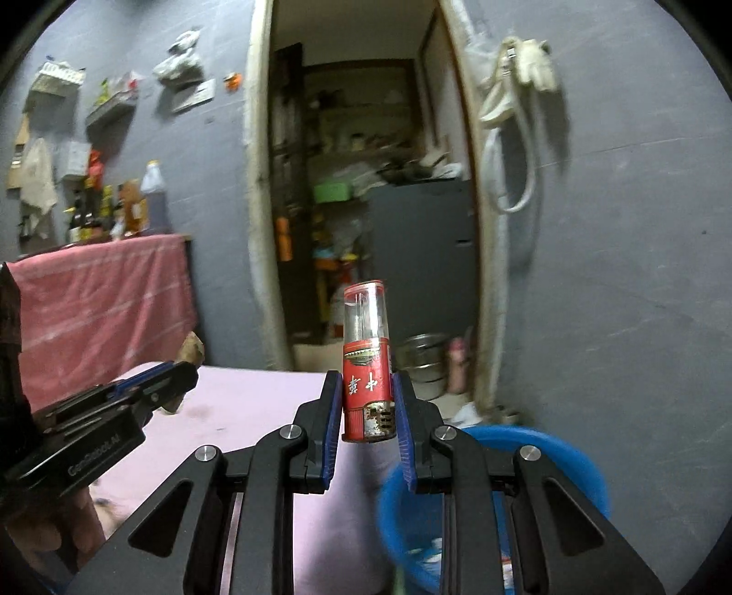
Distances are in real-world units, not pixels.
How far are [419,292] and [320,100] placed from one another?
1.74 meters

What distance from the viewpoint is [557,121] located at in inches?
18.76

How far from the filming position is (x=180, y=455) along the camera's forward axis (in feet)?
0.73

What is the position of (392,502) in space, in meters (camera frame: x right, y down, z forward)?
(0.031, 0.212, 0.247)

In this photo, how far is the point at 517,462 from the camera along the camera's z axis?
6.1 centimetres

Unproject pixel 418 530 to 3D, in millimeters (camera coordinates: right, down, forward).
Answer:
(89, 363, 340)

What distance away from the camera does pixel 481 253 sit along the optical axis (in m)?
0.86

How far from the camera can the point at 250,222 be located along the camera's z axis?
768 millimetres

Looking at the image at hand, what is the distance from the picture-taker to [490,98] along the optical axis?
22.06 inches

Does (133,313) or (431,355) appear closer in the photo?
(133,313)

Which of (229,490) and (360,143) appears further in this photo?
(360,143)

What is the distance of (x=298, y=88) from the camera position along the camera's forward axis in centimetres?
134.7

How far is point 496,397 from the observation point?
92.8 cm

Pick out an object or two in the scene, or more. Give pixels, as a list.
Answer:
- blue plastic basin (581,462)

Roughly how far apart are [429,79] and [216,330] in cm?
205.2

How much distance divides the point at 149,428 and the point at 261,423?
0.16m

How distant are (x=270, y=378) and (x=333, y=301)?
1.41 m
